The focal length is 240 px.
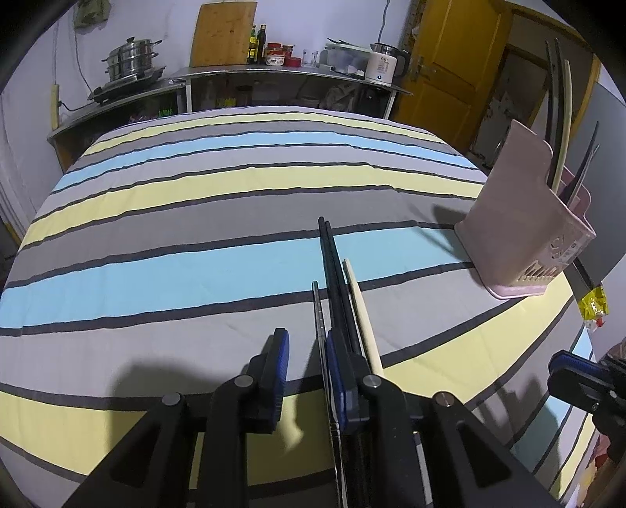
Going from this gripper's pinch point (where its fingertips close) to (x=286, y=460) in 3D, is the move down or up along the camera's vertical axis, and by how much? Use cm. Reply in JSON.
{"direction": "down", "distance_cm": 5.6}

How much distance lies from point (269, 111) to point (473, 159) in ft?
11.610

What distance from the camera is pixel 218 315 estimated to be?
0.130m

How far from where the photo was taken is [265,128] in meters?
0.296

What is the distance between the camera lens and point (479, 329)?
0.148m

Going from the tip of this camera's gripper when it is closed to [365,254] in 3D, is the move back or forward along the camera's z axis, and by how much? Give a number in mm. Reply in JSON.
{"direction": "forward", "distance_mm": 43}

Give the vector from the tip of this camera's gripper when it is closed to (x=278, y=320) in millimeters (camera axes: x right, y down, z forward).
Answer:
(-17, -8, 4)

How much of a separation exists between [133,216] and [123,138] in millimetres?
258

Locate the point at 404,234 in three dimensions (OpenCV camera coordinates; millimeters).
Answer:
(82, -34, 196)

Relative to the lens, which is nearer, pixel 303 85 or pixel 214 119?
pixel 214 119

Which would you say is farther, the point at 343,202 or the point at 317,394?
the point at 343,202

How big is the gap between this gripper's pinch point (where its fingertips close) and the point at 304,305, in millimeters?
20

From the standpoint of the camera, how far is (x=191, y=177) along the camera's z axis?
0.203 m

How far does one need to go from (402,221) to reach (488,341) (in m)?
0.130

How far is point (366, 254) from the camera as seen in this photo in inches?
6.86

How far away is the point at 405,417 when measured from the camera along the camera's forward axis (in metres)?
0.059

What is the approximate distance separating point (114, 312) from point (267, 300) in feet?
0.342

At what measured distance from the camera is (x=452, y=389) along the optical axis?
0.120 meters

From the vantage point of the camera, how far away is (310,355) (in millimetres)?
125

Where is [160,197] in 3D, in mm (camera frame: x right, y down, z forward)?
(-136, -70, 181)

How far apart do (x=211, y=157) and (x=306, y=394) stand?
0.820ft

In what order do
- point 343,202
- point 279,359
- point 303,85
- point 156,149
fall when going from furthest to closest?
point 303,85 → point 156,149 → point 343,202 → point 279,359

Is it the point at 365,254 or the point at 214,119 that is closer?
the point at 365,254

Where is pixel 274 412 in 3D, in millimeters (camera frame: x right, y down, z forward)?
(-12, 46, 69)

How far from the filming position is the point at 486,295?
17.2cm

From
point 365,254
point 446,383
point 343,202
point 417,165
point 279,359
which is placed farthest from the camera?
point 417,165

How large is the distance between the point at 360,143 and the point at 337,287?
0.256 metres
